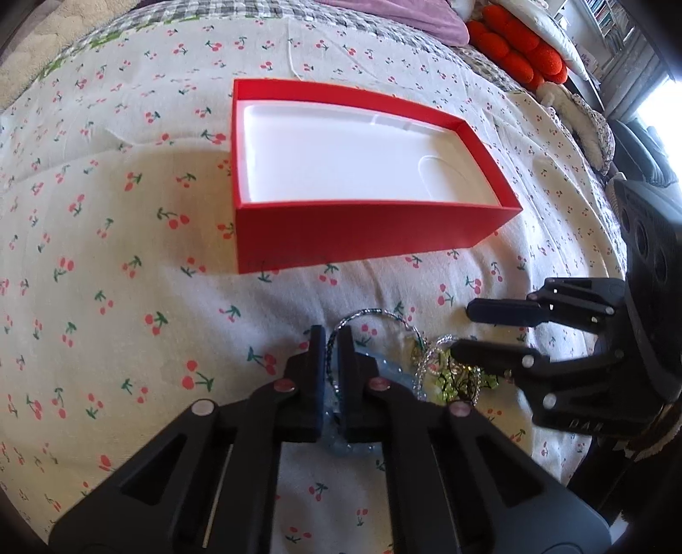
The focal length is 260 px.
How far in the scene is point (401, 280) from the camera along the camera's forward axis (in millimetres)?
153

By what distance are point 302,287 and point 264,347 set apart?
0.037 m

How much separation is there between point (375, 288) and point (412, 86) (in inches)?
11.68

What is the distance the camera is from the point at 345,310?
0.450 feet

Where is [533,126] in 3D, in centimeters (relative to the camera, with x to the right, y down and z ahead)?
(39.7, -27.8, 33.8)

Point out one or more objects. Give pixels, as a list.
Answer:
- silver chain [369,311]

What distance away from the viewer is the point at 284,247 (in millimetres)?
114

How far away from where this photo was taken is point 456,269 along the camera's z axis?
6.72 inches

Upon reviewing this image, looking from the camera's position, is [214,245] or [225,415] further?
[214,245]

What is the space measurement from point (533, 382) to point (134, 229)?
0.704 ft

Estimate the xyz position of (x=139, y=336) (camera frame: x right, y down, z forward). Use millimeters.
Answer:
(-89, 31, 96)

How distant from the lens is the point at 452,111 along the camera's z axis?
0.821 feet

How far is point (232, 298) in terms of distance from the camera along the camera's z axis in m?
0.121

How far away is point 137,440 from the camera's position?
0.254 feet

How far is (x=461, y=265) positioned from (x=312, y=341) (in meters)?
0.128

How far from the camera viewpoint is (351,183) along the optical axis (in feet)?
0.416

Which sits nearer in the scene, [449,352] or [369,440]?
[369,440]

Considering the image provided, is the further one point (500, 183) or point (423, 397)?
point (500, 183)
